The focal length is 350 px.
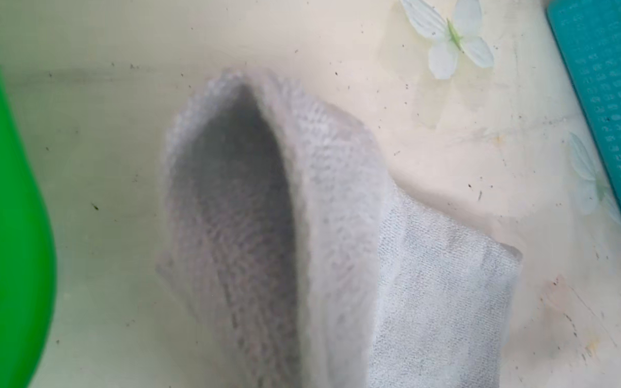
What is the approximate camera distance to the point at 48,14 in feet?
0.622

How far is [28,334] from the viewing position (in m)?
0.109

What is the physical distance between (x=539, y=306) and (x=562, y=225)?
8.3cm

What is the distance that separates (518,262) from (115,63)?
1.148ft

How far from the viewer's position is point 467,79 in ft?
1.057

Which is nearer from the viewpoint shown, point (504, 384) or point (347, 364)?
point (347, 364)

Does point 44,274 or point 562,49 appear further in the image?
point 562,49

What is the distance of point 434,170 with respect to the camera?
29.9 centimetres

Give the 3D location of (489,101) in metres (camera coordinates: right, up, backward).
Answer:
(0.175, 0.086, -0.332)

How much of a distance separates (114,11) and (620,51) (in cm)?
44.0

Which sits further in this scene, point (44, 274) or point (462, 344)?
point (462, 344)

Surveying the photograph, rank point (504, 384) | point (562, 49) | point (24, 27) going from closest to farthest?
point (24, 27)
point (504, 384)
point (562, 49)

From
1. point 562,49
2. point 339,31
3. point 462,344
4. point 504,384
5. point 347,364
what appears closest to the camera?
point 347,364

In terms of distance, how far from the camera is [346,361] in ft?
0.277

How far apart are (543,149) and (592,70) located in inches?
3.77

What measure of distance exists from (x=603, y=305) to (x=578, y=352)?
62 millimetres

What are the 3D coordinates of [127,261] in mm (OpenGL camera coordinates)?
(-104, -34, -203)

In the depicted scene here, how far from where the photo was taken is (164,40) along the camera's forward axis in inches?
8.46

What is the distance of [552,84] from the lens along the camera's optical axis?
1.222ft

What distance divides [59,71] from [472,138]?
32.1cm

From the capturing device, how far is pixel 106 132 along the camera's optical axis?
0.200 metres

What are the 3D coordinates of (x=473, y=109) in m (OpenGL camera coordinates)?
(0.154, 0.077, -0.323)

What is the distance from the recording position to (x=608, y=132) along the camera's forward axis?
0.371 metres
